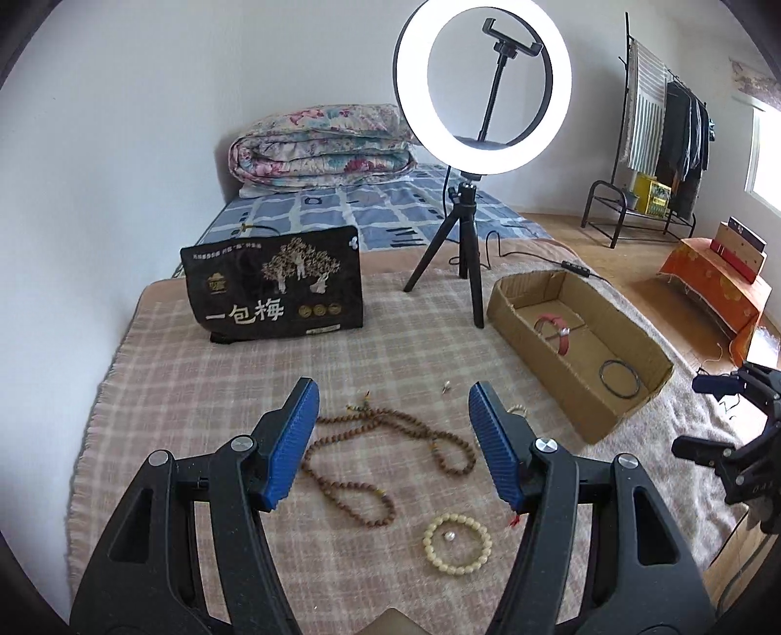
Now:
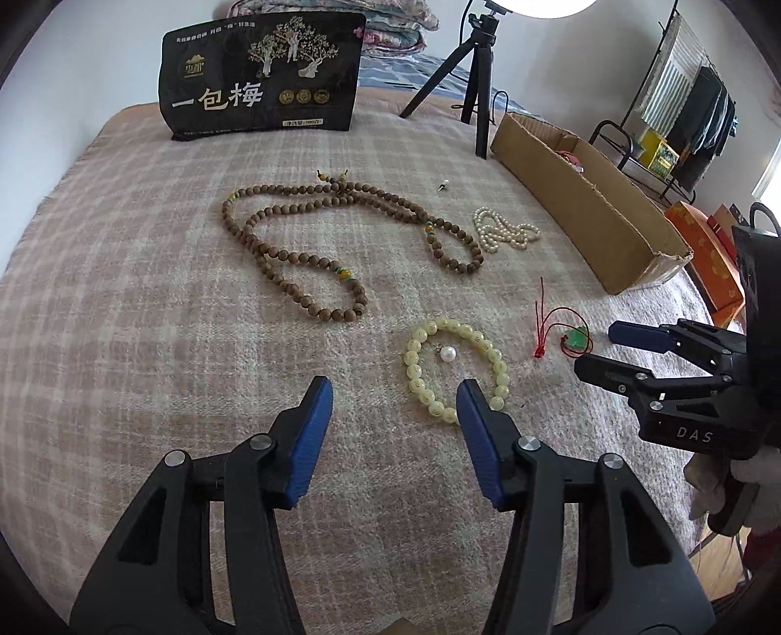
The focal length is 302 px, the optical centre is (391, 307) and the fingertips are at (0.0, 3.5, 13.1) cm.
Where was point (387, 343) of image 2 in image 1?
[411, 534]
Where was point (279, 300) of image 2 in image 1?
[339, 514]
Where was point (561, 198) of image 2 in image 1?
[544, 371]
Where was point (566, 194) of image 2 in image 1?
[548, 369]
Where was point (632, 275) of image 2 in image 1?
[604, 431]
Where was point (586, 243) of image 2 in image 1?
[569, 406]
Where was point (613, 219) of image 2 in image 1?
[586, 393]
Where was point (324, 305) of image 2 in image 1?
[369, 517]
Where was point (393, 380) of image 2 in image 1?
[416, 555]
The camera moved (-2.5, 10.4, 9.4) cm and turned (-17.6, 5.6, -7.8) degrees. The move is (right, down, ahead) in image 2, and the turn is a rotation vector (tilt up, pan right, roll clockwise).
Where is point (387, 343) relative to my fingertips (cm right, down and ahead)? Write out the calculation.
Match in image 1: (411, 534)
Lens distortion: too large to triangulate
Estimated depth: about 16.0 cm
Right of the camera = (x - centre x) * depth / focal length = (387 - 391) * 16.0 / 302 = -0.2 cm
Down from the camera = (y - centre y) * depth / focal length = (343 - 307) * 16.0 / 302 = 1.9 cm
Offset = (right, down, depth) - fingertips = (-0.2, 1.9, 16.0) - (0.0, 3.5, 13.1) = (-0.2, -1.6, 2.9) cm
Is that point where the fingertips would close? no
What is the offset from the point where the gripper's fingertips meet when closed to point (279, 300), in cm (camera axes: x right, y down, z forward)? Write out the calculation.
Match in image 1: (339, 514)
Lens distortion: too large to triangulate
Estimated depth: about 16.0 cm
Right of the camera: about -6.2 cm
Down from the camera: about -0.4 cm
Offset = (right, down, depth) - fingertips = (-6.2, -0.4, 16.0) - (0.0, 3.5, 13.1) = (-6.2, -3.9, 2.9) cm
Is that point where the fingertips would close? no
